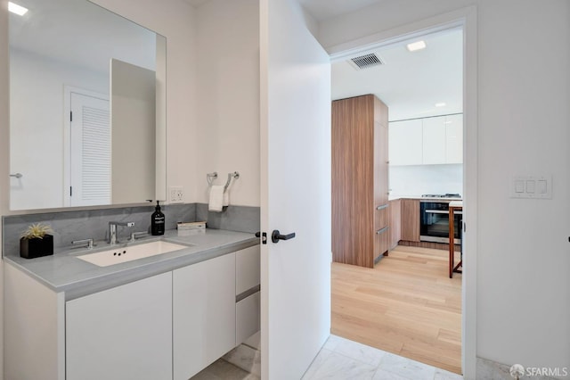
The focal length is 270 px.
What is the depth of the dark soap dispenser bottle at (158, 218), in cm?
169.6
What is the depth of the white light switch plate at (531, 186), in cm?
138.6
